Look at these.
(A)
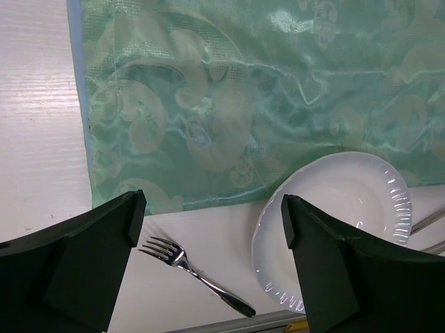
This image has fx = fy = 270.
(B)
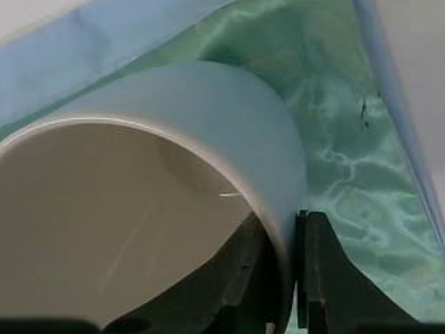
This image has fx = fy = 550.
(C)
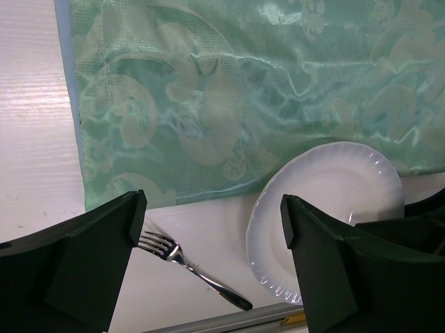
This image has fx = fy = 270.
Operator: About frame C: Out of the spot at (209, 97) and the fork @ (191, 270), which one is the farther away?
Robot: The fork @ (191, 270)
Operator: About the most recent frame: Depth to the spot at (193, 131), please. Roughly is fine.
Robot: 284 mm
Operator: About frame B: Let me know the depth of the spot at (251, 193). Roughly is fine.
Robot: 121 mm
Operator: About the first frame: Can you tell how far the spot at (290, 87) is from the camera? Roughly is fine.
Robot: 289 mm
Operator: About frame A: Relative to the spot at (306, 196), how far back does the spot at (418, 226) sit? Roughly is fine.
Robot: 75 mm
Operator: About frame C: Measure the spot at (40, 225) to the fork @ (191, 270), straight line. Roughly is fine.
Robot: 171 mm
